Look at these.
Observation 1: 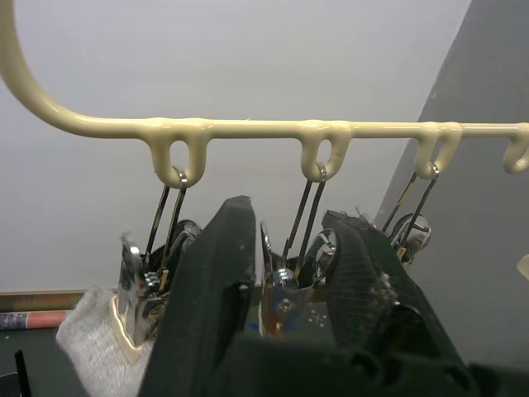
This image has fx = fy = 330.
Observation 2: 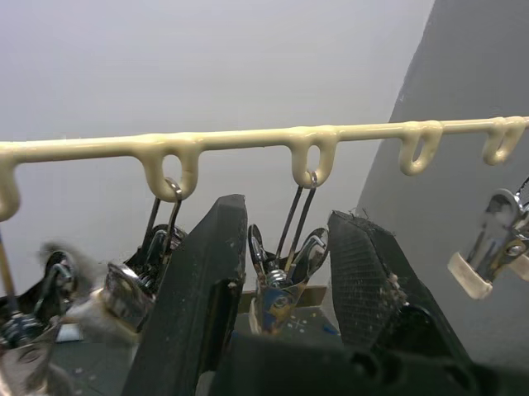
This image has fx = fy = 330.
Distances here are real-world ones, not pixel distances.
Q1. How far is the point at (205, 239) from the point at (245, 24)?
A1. 0.637 meters

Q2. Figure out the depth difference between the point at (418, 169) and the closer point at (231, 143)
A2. 0.027 meters

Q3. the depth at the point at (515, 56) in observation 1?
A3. 0.599 meters

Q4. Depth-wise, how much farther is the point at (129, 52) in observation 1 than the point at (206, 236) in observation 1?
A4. 0.509 meters

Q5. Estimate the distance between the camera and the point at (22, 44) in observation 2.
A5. 0.530 meters

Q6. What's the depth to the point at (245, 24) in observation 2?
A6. 0.614 meters

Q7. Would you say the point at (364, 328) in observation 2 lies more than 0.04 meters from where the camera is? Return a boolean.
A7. True

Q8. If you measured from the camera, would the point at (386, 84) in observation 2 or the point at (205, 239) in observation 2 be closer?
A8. The point at (205, 239) in observation 2

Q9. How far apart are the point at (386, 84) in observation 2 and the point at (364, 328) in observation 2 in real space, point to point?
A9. 0.816 meters

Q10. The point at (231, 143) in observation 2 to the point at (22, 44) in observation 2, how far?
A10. 0.599 meters

